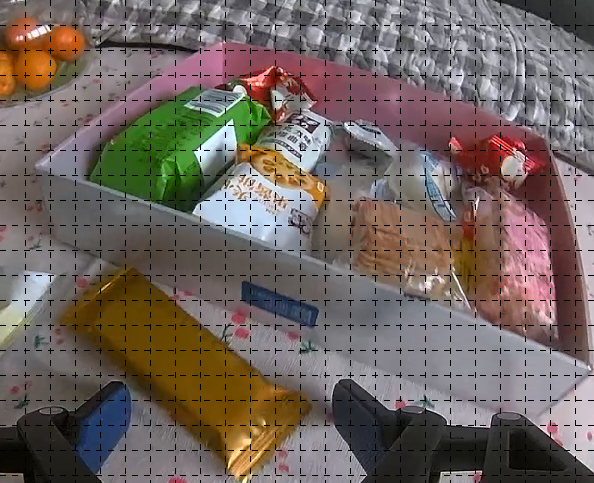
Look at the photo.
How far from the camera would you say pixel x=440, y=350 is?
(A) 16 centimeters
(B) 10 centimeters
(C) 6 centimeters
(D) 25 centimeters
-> A
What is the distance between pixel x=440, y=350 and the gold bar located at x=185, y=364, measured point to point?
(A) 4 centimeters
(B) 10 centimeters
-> B
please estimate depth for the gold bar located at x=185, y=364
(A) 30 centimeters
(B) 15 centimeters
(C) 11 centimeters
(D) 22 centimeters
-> B
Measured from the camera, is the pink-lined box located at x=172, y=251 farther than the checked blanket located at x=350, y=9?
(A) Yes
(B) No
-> B
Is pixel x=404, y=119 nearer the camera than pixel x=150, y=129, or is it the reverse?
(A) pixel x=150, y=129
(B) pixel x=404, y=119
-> A
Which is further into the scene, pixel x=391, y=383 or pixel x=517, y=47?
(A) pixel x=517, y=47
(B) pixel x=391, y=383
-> A
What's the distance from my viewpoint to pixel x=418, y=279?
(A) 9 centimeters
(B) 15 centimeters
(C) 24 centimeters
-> B
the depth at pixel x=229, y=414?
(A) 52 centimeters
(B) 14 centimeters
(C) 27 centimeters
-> B
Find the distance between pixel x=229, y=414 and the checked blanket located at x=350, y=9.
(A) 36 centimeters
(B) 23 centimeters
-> A
